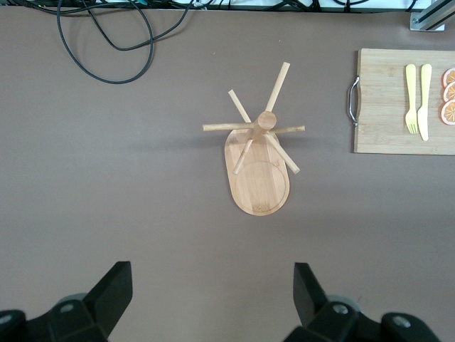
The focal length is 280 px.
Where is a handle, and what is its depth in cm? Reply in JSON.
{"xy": [409, 68], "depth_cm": 62.6}
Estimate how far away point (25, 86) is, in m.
0.640
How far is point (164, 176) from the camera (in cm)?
65.4
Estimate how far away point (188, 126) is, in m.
0.650
